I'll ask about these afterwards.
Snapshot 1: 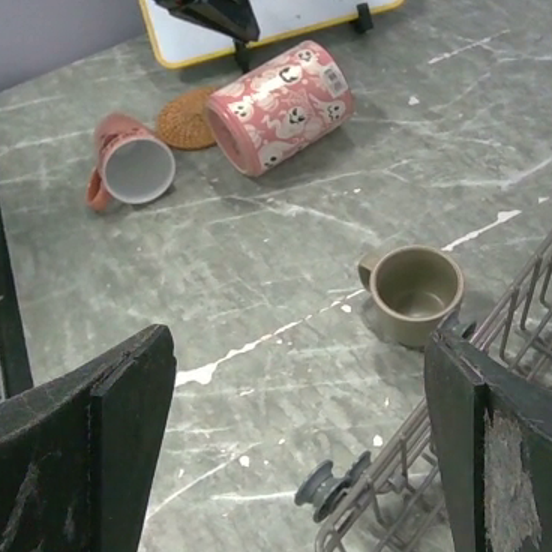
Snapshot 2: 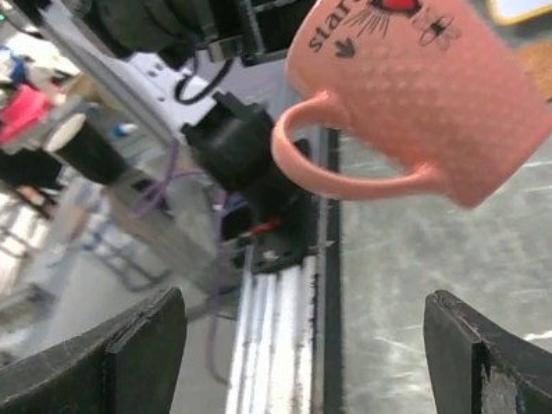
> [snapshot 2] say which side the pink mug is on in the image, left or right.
Right.
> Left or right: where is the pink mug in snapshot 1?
Left.
